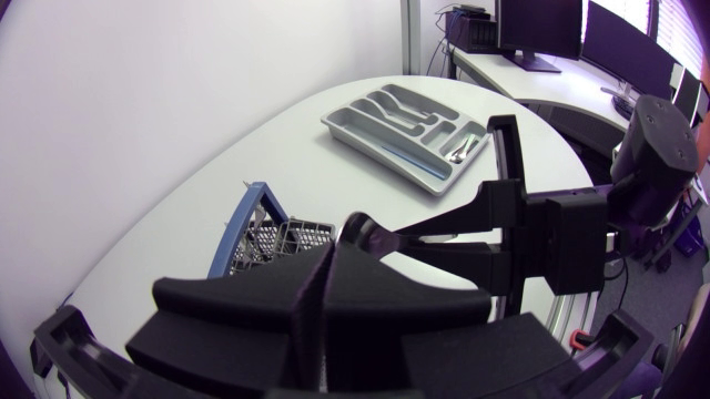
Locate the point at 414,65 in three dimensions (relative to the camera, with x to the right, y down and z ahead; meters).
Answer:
(0.277, -0.457, 0.899)

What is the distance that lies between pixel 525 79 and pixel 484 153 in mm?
689

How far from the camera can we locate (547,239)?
0.101 metres

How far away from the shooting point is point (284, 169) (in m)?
0.599

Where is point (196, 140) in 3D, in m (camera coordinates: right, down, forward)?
(-0.425, -0.117, 0.629)

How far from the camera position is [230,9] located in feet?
1.706

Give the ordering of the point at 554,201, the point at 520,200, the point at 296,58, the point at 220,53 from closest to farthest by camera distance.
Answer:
the point at 554,201 < the point at 520,200 < the point at 220,53 < the point at 296,58

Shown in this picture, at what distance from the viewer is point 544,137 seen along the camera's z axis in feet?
1.858

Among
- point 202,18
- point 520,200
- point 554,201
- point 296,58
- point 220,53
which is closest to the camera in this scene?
point 554,201

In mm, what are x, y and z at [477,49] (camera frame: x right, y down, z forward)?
(700, -693, 1059)

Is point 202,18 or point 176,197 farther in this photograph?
point 176,197

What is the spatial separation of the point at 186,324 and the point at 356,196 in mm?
476

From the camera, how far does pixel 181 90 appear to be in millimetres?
530

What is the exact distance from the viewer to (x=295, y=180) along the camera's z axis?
0.566 meters

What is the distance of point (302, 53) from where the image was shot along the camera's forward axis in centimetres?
78.3

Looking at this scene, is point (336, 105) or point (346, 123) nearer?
point (346, 123)

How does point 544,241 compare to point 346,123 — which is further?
point 346,123

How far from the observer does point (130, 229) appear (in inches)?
20.31

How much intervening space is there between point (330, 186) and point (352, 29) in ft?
2.381

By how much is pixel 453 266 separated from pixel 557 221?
2.80 inches

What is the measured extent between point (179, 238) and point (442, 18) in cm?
164.9

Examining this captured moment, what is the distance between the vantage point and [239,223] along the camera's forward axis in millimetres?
221

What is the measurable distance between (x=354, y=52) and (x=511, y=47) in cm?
75.7
